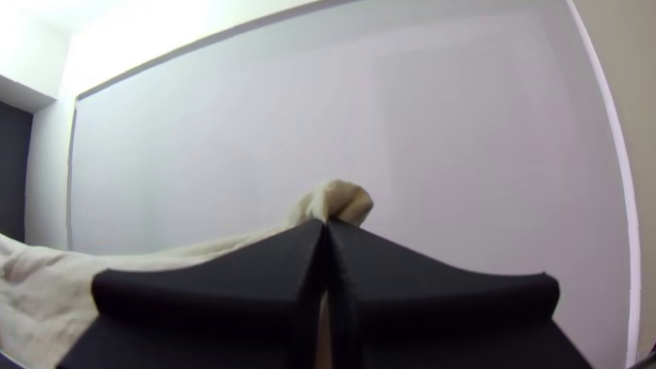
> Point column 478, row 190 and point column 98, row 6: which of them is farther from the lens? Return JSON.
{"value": "point column 98, row 6"}
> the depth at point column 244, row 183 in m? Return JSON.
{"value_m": 0.87}
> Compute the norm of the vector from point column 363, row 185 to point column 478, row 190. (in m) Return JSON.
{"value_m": 0.27}
